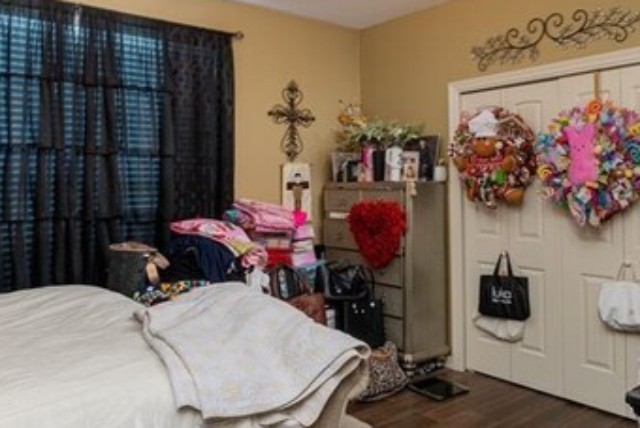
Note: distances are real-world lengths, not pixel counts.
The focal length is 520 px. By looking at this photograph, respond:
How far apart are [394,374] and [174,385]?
75.6 inches

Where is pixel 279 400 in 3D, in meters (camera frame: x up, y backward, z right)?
(-0.56, -1.65, -0.12)

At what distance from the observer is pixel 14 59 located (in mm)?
2755

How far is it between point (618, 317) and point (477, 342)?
1018 millimetres

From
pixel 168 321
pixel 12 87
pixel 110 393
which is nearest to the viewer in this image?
pixel 110 393

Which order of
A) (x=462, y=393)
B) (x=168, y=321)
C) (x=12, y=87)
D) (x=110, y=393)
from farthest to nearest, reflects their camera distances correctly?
(x=462, y=393) → (x=12, y=87) → (x=168, y=321) → (x=110, y=393)

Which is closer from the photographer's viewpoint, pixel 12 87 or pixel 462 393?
pixel 12 87

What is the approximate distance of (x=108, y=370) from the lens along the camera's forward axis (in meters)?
1.60

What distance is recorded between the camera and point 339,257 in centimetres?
387

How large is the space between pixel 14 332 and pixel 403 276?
221 cm

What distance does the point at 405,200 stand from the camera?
343cm

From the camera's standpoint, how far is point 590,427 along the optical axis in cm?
281

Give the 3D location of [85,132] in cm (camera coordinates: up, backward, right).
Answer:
(46, -296, -131)

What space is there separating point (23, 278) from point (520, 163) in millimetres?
2822

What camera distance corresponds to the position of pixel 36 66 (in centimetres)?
281

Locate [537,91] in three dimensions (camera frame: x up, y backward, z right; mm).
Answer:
(757, -3108, 1340)

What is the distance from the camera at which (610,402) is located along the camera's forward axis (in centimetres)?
292

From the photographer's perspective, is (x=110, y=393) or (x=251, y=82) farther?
(x=251, y=82)

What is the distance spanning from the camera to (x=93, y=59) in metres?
2.96

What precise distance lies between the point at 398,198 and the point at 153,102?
1.67 m

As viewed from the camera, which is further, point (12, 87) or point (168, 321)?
point (12, 87)

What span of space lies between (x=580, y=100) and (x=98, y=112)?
2761 millimetres

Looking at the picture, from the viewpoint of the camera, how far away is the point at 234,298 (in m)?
2.06
